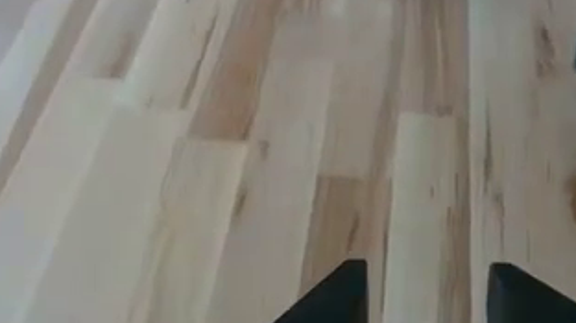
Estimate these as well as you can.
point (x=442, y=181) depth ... 33.5cm
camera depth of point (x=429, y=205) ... 32.7cm
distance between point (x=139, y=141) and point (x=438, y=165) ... 18.0cm
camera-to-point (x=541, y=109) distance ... 35.7cm
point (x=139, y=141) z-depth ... 38.0cm
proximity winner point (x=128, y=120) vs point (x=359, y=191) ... Point (x=359, y=191)
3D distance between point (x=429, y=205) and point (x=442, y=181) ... 1.8cm
